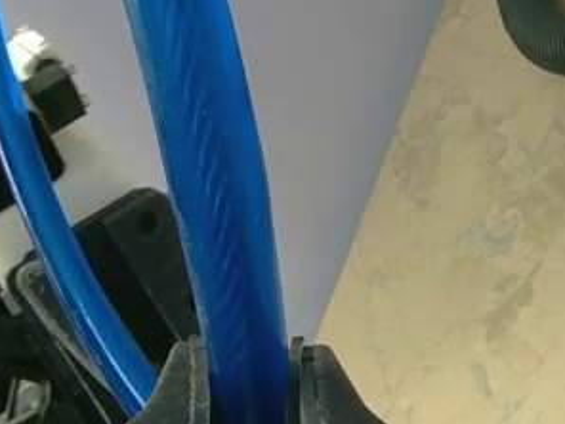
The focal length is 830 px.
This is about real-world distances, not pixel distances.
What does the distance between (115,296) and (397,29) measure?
69.9 centimetres

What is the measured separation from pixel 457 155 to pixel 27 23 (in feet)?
1.41

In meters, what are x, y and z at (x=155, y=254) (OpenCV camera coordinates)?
(-0.043, 0.014, 0.279)

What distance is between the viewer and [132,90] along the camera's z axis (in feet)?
2.73

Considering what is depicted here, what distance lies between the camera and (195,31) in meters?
0.09

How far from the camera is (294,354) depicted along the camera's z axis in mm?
121

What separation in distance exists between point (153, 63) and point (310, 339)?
0.84m

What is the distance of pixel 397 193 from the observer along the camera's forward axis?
2.767ft

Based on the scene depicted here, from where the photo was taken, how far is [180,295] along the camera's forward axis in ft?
0.91

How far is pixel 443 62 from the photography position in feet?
2.79

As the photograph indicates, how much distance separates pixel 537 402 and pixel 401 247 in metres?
0.26

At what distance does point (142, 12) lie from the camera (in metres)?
0.09

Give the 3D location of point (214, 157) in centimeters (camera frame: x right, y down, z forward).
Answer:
(-0.8, -0.6, 9.7)

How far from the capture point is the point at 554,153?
637mm

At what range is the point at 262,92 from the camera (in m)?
0.88

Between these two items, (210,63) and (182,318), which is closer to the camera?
(210,63)

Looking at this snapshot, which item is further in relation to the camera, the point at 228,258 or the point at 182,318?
the point at 182,318

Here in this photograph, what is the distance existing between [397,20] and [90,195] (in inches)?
26.66

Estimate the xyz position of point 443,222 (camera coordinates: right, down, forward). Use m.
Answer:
(0.145, 0.009, 0.751)

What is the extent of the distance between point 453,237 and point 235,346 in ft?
2.11
